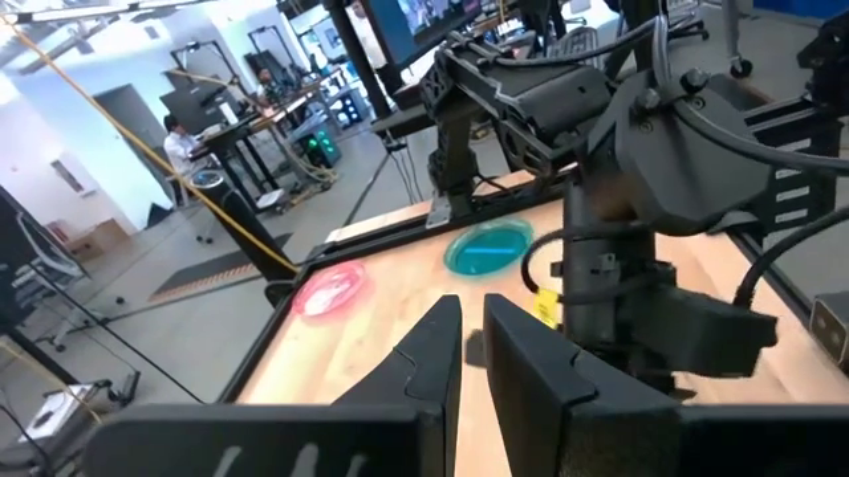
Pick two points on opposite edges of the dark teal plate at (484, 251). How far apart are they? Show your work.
Physical size ~ 15.9 cm
Edges: (449, 268), (531, 227)
Size in the image = sqrt((531 - 449)**2 + (268 - 227)**2) = 92 px
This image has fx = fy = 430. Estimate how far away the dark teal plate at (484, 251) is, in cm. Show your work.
Distance = focal length * physical size / size in the image = 430 * 15.9 / 92 = 74.3 cm
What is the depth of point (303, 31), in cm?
527.1
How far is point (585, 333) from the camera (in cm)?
26.4
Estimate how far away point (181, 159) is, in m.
4.19
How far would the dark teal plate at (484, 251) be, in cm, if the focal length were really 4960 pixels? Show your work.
Distance = focal length * physical size / size in the image = 4960 * 15.9 / 92 = 857.2 cm
